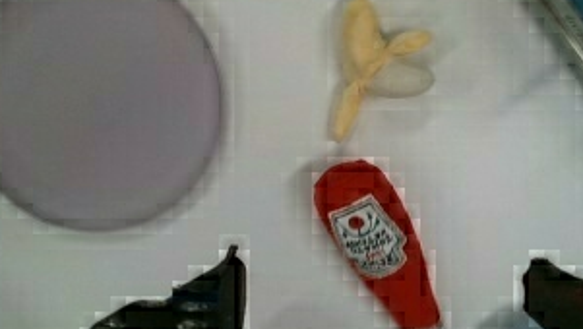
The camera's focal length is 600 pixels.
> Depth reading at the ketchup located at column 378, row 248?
I'd say 0.53m.
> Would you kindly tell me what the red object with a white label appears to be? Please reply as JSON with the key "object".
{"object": "ketchup bottle"}
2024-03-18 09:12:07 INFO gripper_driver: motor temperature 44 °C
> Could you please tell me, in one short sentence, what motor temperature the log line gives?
The log line gives a motor temperature of 44 °C.
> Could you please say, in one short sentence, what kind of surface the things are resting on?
They are resting on a plain, whitish surface.
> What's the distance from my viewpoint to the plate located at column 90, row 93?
It's roughly 0.52m from the lens.
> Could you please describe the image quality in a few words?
Soft, blurry and low-resolution
